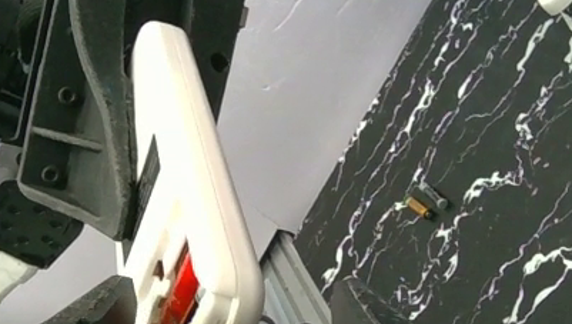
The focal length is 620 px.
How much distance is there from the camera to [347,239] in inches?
28.74

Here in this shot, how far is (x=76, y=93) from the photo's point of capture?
0.22 meters

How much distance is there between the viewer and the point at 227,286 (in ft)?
0.39

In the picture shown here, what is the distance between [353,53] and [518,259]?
36.8cm

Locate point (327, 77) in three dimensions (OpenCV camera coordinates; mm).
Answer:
(51, -104, 791)

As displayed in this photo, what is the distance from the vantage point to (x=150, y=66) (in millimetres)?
189

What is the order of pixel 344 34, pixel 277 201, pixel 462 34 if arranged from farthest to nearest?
1. pixel 277 201
2. pixel 344 34
3. pixel 462 34

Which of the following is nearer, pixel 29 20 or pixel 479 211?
pixel 29 20

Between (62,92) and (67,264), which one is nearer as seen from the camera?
(62,92)

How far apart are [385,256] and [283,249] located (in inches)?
8.88

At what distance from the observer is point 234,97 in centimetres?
76.8

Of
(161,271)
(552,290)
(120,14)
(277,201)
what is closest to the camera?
(161,271)

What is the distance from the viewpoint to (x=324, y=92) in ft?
2.61

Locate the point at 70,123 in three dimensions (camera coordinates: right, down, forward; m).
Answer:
(-0.077, -0.014, 0.220)

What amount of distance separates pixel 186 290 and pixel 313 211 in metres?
0.69

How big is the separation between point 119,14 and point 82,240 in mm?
612

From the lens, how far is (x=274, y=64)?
30.17 inches

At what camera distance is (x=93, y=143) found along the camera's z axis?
199mm

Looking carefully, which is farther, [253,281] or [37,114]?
[37,114]

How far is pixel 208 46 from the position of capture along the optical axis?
0.23 meters

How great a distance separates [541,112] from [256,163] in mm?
368

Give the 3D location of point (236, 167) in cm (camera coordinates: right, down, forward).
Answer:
(-6.5, 0.8, 80.2)

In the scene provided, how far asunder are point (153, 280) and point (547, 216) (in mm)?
425
